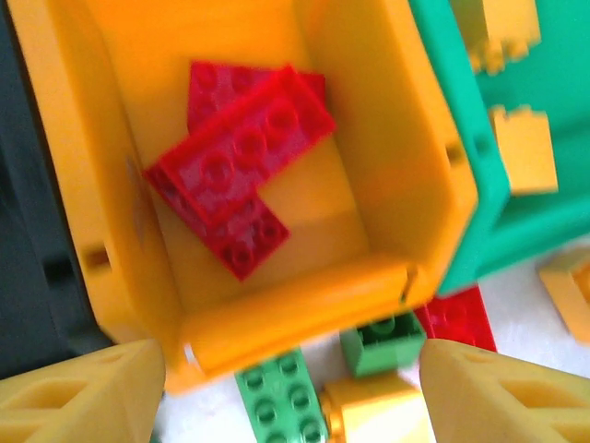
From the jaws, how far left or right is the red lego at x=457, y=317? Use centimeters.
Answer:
right: 8.2 cm
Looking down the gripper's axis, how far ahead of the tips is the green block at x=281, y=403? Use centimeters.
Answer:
4.1 cm
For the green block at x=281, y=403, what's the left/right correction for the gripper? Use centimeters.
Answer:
left: 0.4 cm
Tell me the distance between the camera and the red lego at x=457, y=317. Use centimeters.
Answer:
17.8 cm
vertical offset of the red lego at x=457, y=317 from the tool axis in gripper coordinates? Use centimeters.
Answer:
down: 4.8 cm
